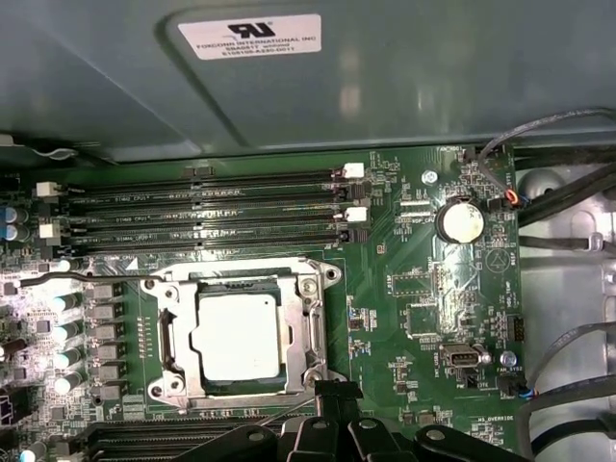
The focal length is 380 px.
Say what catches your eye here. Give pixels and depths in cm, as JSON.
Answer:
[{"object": "thin locking lever", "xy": [67, 275], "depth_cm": 19.5}, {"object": "cpu cover", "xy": [311, 317], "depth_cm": 18.9}]

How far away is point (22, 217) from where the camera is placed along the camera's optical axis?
0.194m

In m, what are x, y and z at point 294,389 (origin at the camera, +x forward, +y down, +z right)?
(0.189, 0.076, -0.006)

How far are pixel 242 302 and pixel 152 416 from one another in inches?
3.11

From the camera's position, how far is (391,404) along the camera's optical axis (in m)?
0.195

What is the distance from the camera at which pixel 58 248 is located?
0.184 meters

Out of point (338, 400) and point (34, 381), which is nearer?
point (338, 400)

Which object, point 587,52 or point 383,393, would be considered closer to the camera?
point 587,52

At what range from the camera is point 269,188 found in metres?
0.193

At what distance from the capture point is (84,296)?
0.197 m

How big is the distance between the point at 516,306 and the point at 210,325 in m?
0.155

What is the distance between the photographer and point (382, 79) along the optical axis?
0.370ft

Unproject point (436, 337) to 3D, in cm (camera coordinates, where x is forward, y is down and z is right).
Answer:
(19.4, 5.1, 6.6)

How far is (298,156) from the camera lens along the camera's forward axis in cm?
19.3

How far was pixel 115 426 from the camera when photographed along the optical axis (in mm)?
195

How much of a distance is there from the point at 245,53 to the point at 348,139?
0.315 ft

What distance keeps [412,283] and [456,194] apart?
0.165 feet

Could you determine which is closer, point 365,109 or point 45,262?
point 365,109
